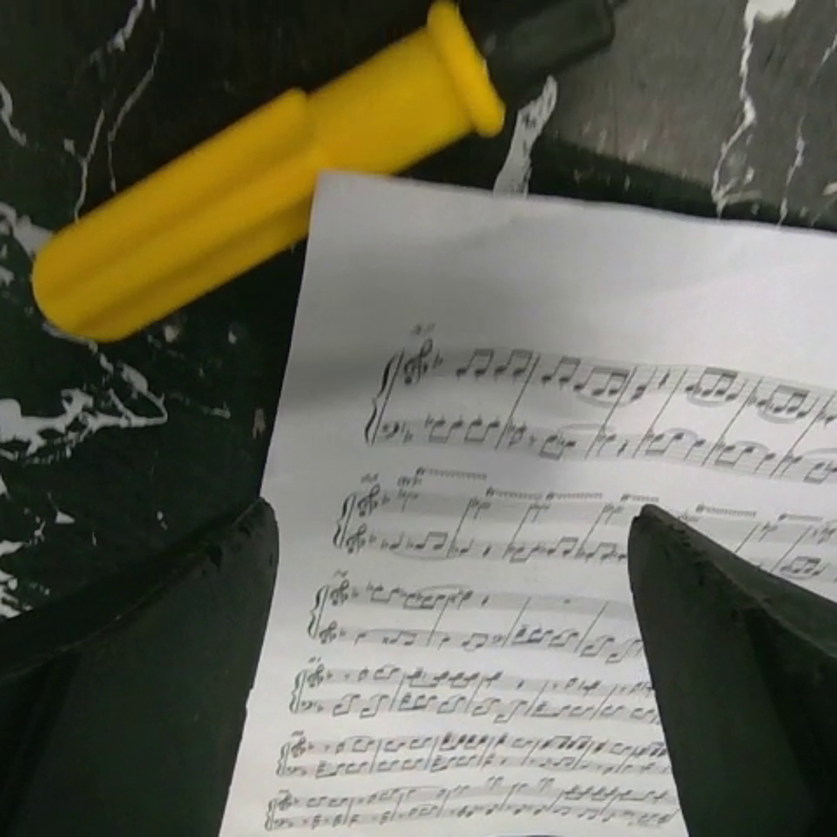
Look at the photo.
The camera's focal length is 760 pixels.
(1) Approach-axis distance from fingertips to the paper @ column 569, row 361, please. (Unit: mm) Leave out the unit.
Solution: 30
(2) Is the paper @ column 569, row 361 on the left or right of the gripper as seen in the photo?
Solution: right
